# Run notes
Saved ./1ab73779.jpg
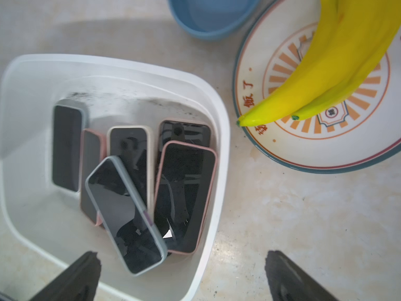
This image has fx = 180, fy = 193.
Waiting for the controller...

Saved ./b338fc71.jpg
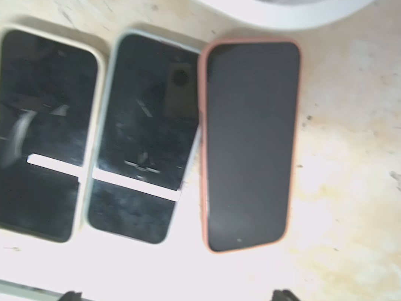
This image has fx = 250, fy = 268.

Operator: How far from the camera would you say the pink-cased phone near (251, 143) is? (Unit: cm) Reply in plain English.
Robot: The camera is separated from the pink-cased phone near (251, 143) by 19.1 centimetres.
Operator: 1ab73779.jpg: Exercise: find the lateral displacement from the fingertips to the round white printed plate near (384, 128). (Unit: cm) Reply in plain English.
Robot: Relative to the jaws, the side-to-side position of the round white printed plate near (384, 128) is 21.5 centimetres to the right.
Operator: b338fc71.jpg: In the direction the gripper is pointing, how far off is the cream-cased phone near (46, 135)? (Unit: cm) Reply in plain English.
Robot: The remaining forward travel before the fingers are even with the cream-cased phone near (46, 135) is 10.9 centimetres.
